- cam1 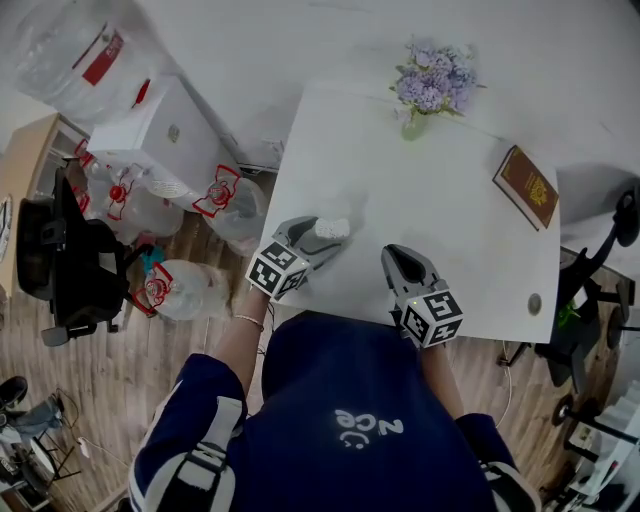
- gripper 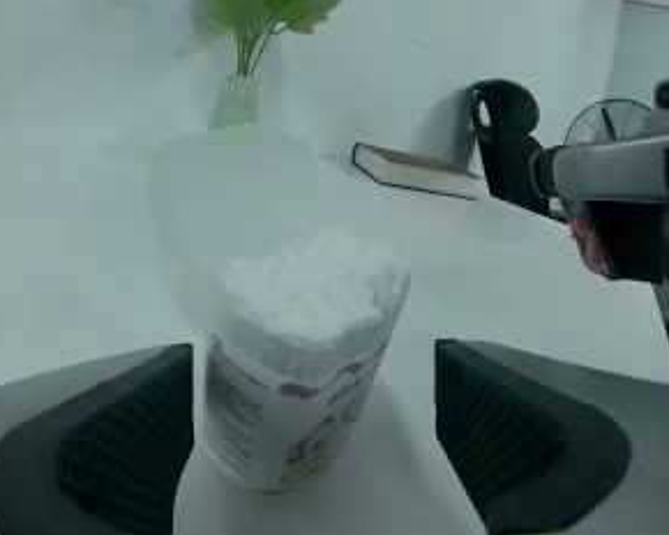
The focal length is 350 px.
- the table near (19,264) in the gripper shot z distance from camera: 17.6 centimetres
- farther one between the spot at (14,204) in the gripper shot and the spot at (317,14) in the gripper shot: The spot at (317,14) in the gripper shot
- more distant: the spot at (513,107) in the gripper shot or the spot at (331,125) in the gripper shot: The spot at (513,107) in the gripper shot
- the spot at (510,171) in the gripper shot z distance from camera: 102.0 centimetres
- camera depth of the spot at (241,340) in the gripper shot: 8.2 centimetres
